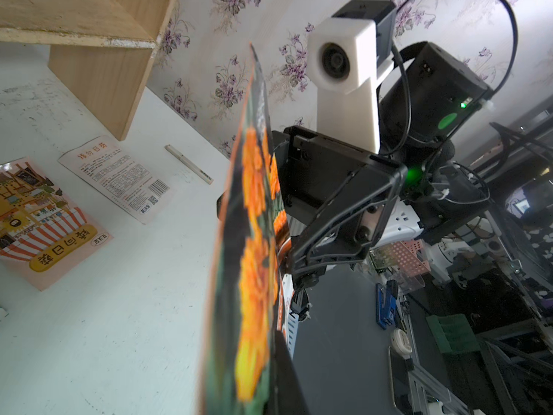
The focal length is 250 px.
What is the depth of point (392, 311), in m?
0.751
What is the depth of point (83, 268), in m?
0.360
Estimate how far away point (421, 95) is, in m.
0.213
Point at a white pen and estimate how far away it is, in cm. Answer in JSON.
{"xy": [172, 150], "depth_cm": 59.5}
